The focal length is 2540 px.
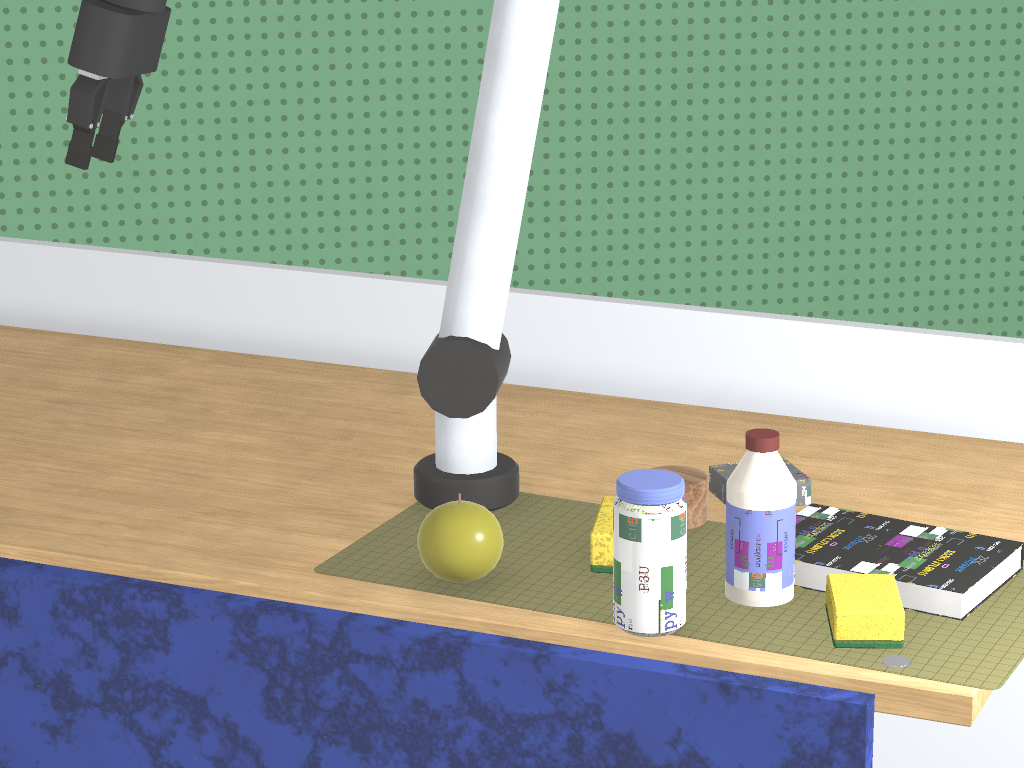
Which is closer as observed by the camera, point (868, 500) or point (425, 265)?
point (868, 500)

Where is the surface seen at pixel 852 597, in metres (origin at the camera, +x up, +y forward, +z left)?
(-0.184, 2.192, -0.294)

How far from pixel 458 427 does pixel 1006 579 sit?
55.2cm

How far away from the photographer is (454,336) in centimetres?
247.3

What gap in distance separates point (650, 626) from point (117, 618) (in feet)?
1.61

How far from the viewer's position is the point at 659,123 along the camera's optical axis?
4.77 meters

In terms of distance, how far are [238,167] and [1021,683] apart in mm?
2282

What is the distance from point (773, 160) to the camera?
482.5cm

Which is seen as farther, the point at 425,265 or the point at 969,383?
the point at 425,265

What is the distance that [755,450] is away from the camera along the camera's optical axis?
2.24 metres

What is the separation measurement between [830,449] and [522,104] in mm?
548

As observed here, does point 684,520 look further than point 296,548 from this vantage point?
No

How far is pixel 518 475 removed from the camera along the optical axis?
2.54 m

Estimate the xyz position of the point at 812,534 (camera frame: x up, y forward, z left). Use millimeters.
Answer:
(-140, 2363, -280)

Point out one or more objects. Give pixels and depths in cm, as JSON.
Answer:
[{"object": "book", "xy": [905, 553], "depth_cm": 231.3}, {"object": "jar", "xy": [649, 552], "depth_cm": 216.9}]

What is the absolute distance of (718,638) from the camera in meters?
2.19

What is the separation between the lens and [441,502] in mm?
2503

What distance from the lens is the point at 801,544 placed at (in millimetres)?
2338
